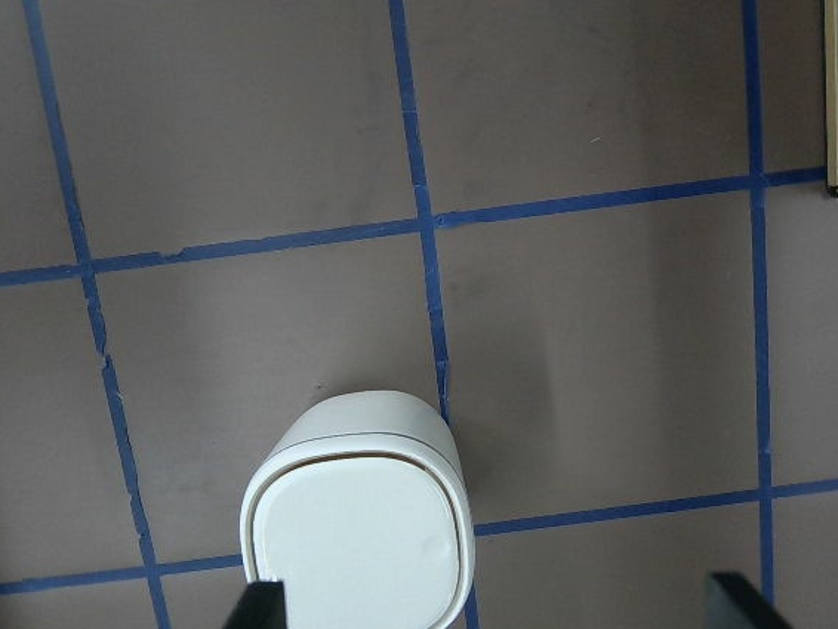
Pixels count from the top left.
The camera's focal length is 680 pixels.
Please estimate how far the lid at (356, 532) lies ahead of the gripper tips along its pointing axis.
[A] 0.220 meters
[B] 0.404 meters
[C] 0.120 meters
[A]
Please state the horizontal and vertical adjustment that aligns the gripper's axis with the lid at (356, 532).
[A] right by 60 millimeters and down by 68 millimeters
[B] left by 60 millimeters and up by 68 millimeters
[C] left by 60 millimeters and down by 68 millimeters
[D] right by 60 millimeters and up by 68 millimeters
[C]
